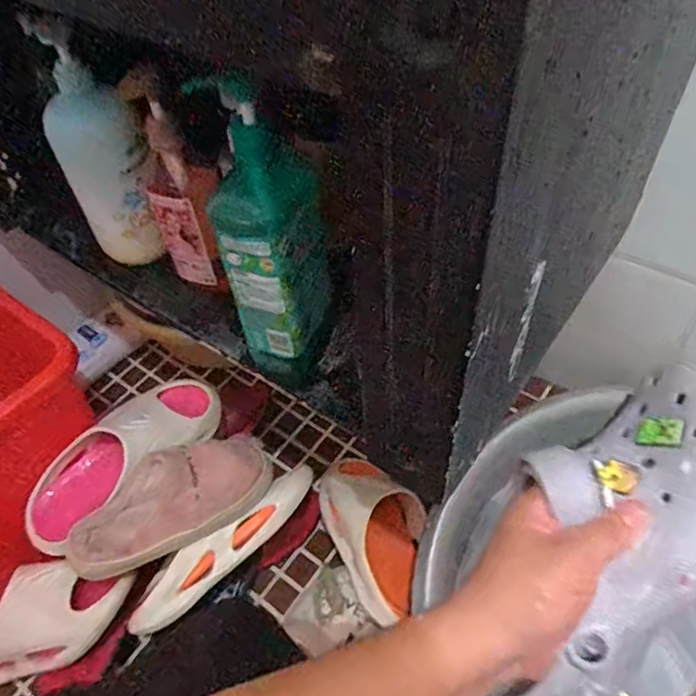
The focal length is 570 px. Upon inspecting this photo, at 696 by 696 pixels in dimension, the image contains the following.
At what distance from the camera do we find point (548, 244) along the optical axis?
619mm

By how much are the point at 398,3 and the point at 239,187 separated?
0.630 feet

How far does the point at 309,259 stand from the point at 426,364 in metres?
0.198

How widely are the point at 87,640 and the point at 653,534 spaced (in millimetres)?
618

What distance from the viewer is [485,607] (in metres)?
0.287

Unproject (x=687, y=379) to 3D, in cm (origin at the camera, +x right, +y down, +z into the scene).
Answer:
(19.4, 1.8, 32.4)

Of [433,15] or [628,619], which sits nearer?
[628,619]

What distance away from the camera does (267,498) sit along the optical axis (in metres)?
0.693

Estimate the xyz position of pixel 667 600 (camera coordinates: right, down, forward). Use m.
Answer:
(0.163, 0.129, 0.289)

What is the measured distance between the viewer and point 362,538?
694mm

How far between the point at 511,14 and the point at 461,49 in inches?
2.21

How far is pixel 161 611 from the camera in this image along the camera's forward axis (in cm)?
62.7

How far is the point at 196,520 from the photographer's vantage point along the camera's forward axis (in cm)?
67.2

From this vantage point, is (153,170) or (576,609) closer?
(576,609)

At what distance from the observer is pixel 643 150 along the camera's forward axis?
0.593 m

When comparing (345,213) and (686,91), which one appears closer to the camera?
(345,213)

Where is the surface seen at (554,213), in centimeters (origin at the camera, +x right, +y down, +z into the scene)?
(22.0, -14.4, 60.4)

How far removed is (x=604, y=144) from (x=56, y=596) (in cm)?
78.4

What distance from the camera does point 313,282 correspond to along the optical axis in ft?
1.661

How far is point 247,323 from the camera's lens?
530 millimetres

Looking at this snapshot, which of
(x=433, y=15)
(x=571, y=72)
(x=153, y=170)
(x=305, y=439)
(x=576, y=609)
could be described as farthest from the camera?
(x=305, y=439)

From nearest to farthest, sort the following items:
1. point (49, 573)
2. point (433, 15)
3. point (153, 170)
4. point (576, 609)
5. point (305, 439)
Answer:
point (576, 609) < point (433, 15) < point (153, 170) < point (49, 573) < point (305, 439)
